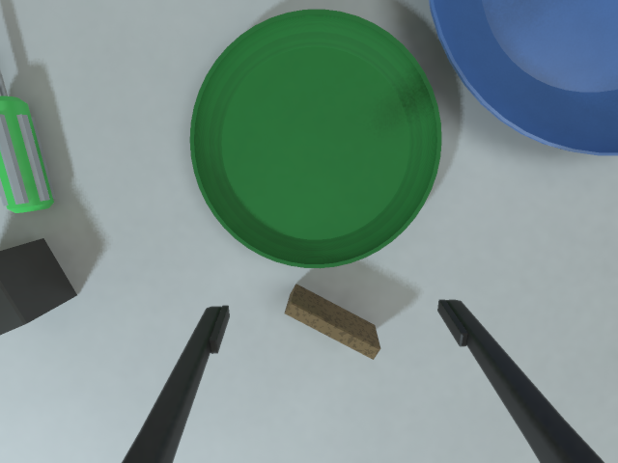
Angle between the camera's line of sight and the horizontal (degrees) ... 77°
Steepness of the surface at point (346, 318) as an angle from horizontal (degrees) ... 90°
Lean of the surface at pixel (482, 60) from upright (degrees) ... 65°
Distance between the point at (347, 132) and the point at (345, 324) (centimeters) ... 10.7 centimeters
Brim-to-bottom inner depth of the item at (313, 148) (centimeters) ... 1.1 centimeters
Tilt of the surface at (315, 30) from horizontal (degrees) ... 40°
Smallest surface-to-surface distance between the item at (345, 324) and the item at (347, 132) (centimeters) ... 1.5 centimeters
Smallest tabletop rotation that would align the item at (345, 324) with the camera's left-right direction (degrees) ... 28°
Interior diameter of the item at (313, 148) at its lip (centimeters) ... 12.8 centimeters
